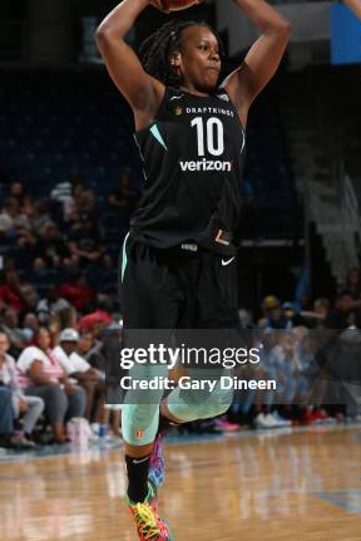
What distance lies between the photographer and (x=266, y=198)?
22388mm

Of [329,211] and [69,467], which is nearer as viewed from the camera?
[69,467]

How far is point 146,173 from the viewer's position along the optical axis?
19.5 ft

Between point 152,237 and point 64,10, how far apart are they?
21085 millimetres

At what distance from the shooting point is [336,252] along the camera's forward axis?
22.0m

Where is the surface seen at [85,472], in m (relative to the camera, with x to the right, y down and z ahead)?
(-0.83, 1.77, 12.52)

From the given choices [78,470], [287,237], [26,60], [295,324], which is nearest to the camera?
[78,470]

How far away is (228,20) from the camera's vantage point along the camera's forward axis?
75.9 ft

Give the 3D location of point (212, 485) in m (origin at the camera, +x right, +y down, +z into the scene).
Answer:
(0.25, 1.69, 11.29)

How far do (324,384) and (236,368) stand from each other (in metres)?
10.6

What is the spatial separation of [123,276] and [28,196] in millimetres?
14351

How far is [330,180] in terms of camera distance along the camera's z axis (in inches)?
973

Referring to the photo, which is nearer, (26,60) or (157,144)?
(157,144)

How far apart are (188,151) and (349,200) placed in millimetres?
16246

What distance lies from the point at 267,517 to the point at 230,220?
12.2 feet

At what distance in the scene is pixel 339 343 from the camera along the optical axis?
52.9 ft

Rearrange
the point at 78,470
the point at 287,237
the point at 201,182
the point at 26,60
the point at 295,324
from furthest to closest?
the point at 26,60
the point at 287,237
the point at 295,324
the point at 78,470
the point at 201,182

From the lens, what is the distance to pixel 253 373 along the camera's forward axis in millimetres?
7456

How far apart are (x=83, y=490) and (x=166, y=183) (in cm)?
566

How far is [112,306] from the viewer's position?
60.3 feet

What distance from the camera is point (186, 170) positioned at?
5868 millimetres

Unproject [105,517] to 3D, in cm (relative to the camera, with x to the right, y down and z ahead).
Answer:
(-49, 162, 940)

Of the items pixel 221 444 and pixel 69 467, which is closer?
pixel 69 467
